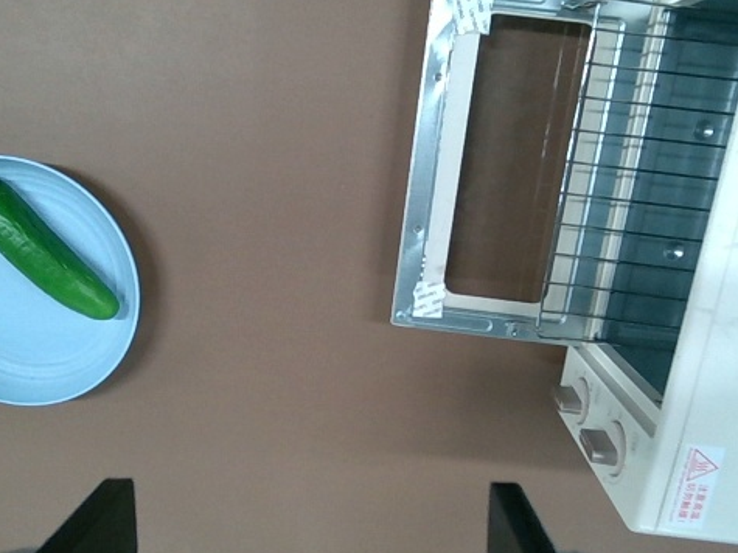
Q: How far does the spot at pixel (254,361) sit from the spot at pixel (174,0) in centimeters? Answer in JSON.
A: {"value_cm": 31.7}
Q: Give the depth of the spot at pixel (107,202) relative to the camera. (Unit: centimeters) Answer in JSON.
A: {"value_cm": 52.2}
Q: please estimate depth for the spot at pixel (345,521)
(Unit: centimeters) Answer in JSON.
A: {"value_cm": 59.7}
Q: Please tell me the depth of the spot at pixel (345,193) as seen from the camera. (Unit: centimeters) Answer in JSON.
A: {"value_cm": 52.1}
Q: Can you tell how far the spot at pixel (254,361) is from the camera in centimeters? Answer in JSON.
A: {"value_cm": 55.7}
